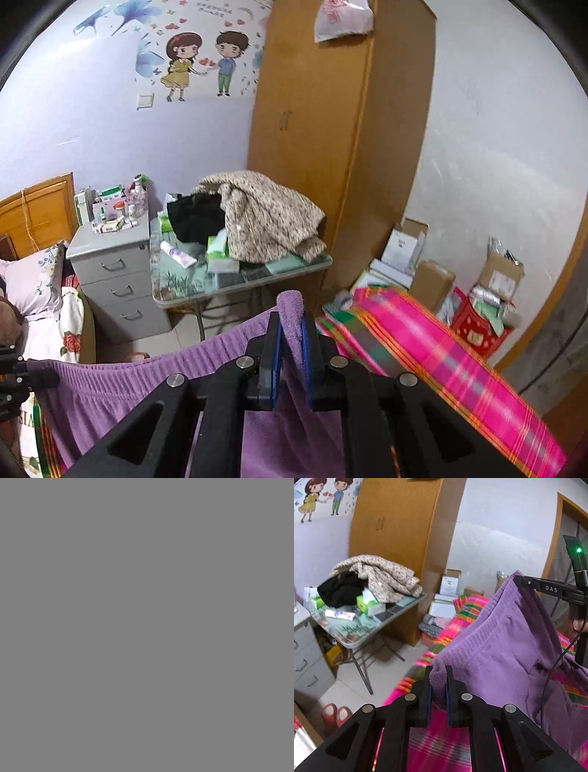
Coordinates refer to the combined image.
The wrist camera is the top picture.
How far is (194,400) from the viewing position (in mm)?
62

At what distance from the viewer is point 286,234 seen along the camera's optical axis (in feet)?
2.31

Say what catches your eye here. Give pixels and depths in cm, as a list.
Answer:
- plaid bed (423,353): 31.8 cm

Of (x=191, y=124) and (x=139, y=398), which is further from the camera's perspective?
(x=191, y=124)

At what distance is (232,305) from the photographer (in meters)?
1.28

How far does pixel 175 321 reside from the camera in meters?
1.12

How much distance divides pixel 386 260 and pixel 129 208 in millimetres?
1302

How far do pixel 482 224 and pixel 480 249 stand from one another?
0.12 metres

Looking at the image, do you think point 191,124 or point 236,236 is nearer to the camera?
point 236,236

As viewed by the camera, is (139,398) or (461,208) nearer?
(139,398)

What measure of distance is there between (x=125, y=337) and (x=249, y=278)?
2.909 feet

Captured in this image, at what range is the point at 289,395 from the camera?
0.10 m

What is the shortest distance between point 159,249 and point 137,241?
0.482 ft

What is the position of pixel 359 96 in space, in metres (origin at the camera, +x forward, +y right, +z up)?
(0.597, 0.228, 0.550)

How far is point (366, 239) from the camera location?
1.04 m

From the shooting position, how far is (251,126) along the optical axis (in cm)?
120.9

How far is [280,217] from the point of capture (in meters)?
0.69

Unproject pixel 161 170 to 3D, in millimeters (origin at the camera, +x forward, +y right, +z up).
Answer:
(1063, -747, 499)
